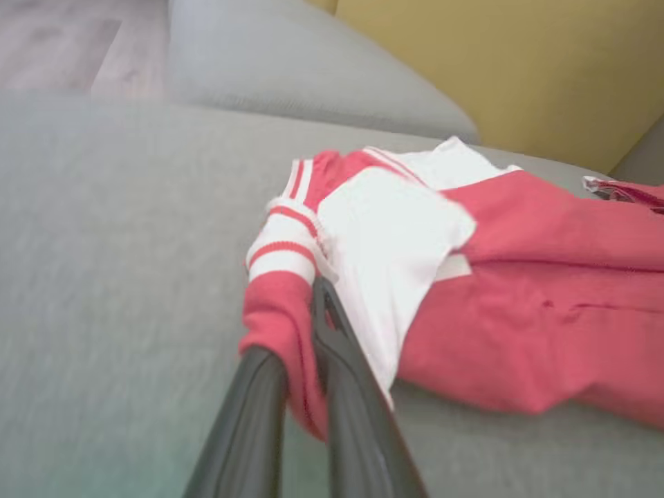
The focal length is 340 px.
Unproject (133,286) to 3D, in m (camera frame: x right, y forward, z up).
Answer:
(-0.083, 0.132, -0.015)

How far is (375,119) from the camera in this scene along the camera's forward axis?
1.745 ft

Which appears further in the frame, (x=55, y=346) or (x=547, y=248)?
(x=547, y=248)

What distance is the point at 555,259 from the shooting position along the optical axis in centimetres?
17.7

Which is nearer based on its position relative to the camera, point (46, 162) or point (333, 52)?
point (46, 162)

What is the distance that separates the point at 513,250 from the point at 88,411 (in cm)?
18.4

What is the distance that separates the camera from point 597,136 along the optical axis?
661mm

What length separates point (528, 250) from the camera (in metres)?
0.170

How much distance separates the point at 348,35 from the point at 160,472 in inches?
42.10

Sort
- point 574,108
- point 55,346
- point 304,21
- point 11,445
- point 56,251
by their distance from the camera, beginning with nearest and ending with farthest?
point 11,445 → point 55,346 → point 56,251 → point 574,108 → point 304,21

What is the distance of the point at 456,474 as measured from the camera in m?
0.121

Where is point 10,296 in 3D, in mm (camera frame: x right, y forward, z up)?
(-120, 112, -17)

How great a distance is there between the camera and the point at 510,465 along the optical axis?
131 mm

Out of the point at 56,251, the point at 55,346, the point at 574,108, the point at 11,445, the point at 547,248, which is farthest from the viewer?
the point at 574,108

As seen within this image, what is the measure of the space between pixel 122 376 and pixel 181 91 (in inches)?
17.85

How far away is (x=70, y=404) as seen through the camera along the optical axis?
0.310ft

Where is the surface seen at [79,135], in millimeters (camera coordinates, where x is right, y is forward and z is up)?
(-161, 201, 73)

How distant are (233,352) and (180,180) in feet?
0.389

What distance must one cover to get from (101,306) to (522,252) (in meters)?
0.188

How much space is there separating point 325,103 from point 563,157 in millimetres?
478

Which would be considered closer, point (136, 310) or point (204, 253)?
point (136, 310)

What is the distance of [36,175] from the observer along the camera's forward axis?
0.533 feet

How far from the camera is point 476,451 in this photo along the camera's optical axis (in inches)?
5.12
